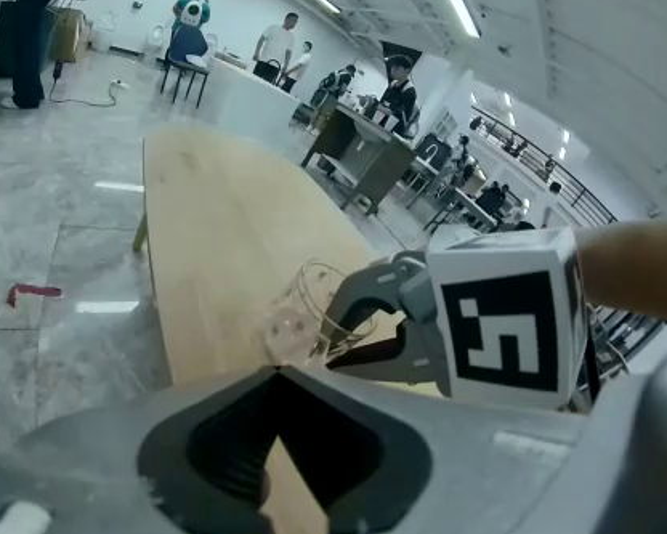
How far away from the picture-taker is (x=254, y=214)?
38.5cm

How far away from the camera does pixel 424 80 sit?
3.37 m

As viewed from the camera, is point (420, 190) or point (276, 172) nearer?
point (276, 172)

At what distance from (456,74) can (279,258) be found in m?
4.39

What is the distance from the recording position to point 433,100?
3.29 metres

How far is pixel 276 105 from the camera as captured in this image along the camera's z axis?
197.2cm

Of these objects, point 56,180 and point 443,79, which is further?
point 443,79

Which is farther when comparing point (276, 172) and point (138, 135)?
point (138, 135)

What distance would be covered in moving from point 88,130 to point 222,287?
1.50 metres

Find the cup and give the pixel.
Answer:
(311, 308)

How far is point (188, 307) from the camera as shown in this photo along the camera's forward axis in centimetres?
20.6

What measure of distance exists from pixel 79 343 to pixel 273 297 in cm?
54.7

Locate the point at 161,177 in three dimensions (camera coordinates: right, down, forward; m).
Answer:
(-0.263, -0.139, 0.296)

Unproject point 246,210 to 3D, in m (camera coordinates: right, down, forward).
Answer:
(-0.143, -0.094, 0.377)

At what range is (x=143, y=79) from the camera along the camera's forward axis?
175.2 centimetres

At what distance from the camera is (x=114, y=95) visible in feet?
3.77

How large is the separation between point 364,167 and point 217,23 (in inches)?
161.03

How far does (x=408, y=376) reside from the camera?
0.17m
